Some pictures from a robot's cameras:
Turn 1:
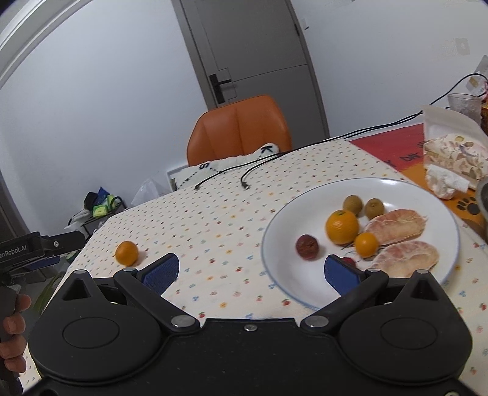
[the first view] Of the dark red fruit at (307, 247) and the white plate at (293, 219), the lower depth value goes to the dark red fruit.
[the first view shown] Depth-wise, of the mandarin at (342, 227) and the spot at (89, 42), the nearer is the mandarin at (342, 227).
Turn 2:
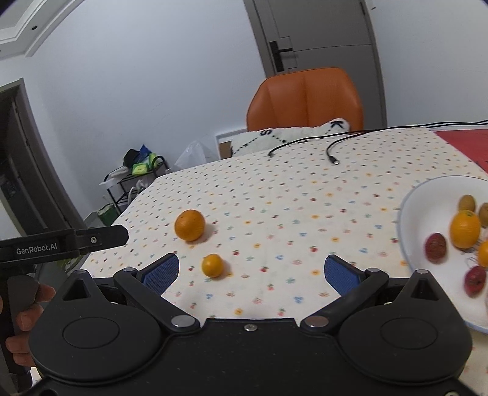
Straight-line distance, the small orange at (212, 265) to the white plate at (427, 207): 0.243 m.
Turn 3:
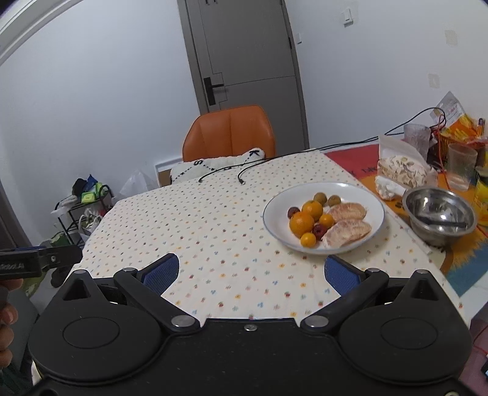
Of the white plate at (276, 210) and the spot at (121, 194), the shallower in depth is the white plate at (276, 210).
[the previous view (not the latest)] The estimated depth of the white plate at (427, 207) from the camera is 0.195 m.
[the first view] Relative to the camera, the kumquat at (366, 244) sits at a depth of 0.203 m.
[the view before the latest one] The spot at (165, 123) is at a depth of 1.736 m.
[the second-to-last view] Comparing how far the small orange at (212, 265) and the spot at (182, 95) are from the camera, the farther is the spot at (182, 95).
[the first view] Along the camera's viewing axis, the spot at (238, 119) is 0.965 m out.
